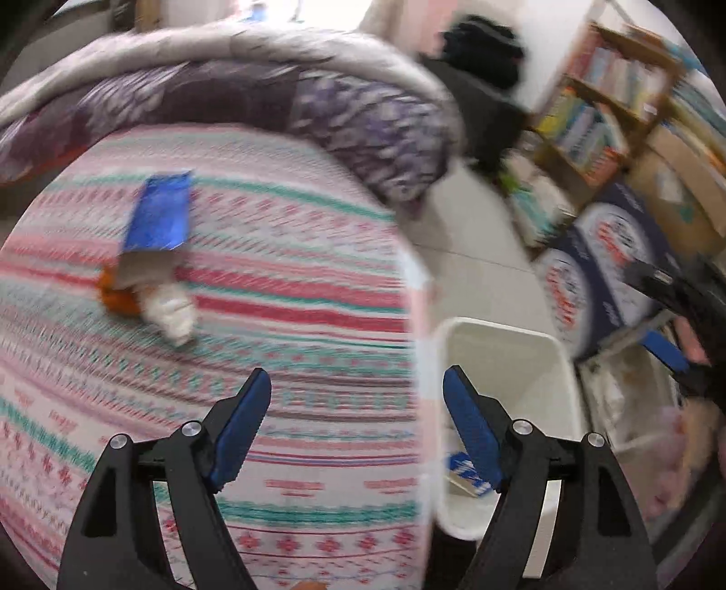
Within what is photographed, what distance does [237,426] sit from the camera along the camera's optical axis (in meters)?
0.08

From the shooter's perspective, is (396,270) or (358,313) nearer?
(358,313)

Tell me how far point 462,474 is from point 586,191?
1.01m

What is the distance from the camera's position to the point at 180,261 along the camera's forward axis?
225mm

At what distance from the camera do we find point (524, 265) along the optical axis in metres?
0.84

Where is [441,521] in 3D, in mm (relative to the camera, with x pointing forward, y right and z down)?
(167, 68, 179)

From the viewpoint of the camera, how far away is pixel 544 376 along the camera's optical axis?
324 millimetres

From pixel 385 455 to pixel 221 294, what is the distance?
18.9cm

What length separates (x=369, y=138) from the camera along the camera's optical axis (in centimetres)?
41.2

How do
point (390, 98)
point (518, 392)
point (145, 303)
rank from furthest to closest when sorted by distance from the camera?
1. point (390, 98)
2. point (518, 392)
3. point (145, 303)

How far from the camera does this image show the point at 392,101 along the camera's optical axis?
1.305 feet

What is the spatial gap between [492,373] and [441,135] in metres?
0.44

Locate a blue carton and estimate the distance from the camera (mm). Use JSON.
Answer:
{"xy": [157, 223], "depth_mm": 179}

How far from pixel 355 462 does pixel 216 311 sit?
164 mm

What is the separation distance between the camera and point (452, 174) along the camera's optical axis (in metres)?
1.03

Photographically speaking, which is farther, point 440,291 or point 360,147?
point 440,291

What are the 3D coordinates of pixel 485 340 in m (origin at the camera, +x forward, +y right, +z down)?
(0.297, 0.147, 0.046)

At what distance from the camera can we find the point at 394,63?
0.42 metres
